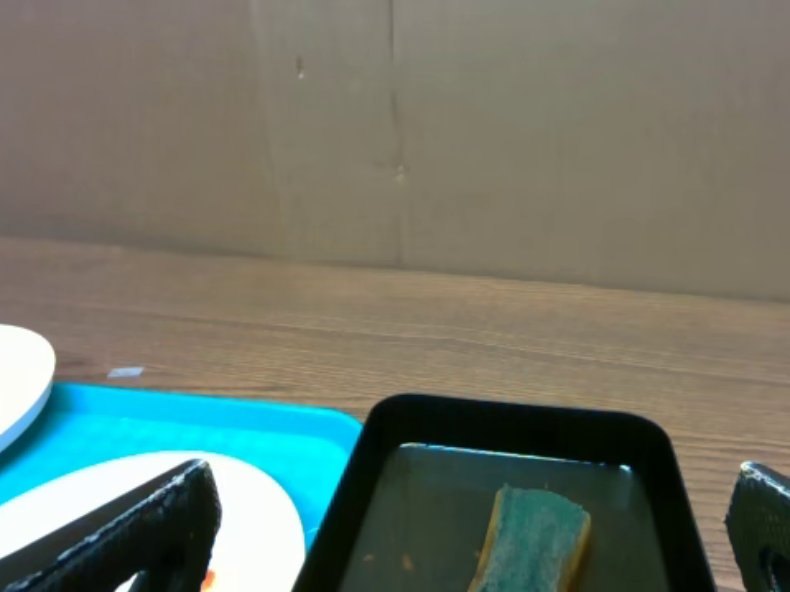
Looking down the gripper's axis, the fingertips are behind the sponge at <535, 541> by 4.7 in.
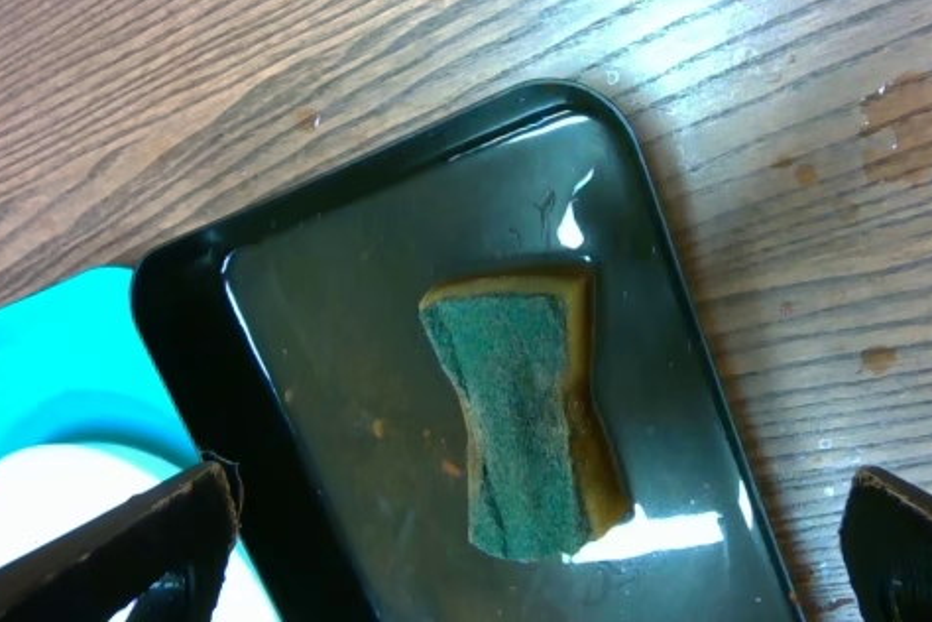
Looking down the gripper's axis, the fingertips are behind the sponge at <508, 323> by 4.0 in.
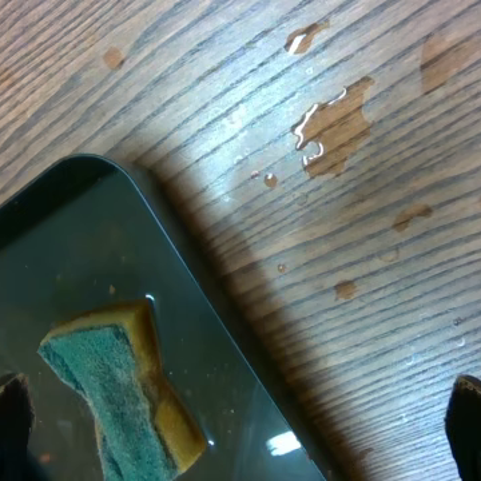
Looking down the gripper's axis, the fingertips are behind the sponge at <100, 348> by 3.9 in.
